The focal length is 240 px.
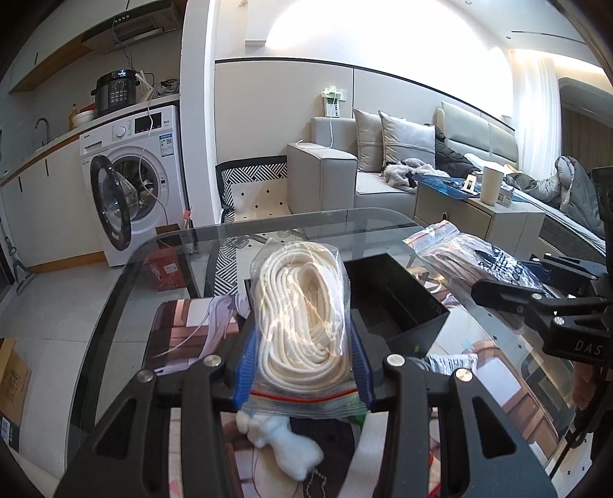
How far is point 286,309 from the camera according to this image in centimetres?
11.4

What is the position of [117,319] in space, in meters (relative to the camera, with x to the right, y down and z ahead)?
(-0.287, 0.099, 0.264)

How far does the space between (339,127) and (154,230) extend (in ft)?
4.518

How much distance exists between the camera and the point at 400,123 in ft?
4.270

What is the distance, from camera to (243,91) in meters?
1.317

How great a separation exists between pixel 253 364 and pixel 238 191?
5.676 feet

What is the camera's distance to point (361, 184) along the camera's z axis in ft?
4.095

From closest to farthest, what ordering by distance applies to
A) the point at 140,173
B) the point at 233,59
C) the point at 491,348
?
the point at 491,348 → the point at 140,173 → the point at 233,59

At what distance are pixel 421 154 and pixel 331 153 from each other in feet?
2.402

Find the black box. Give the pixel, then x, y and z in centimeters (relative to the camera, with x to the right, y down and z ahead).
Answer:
(391, 295), at (10.8, 5.1, 27.9)

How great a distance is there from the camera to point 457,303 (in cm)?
30.2

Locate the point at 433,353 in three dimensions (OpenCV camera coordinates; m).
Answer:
(0.153, 0.117, 0.233)

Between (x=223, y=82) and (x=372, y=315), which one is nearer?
(x=372, y=315)

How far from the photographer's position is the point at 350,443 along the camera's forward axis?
15.4 cm

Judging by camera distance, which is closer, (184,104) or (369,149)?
(184,104)

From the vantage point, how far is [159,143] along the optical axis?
88.3 centimetres

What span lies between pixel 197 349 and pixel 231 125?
161.6cm

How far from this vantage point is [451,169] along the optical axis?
1.456 m

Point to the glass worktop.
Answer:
(498, 345)
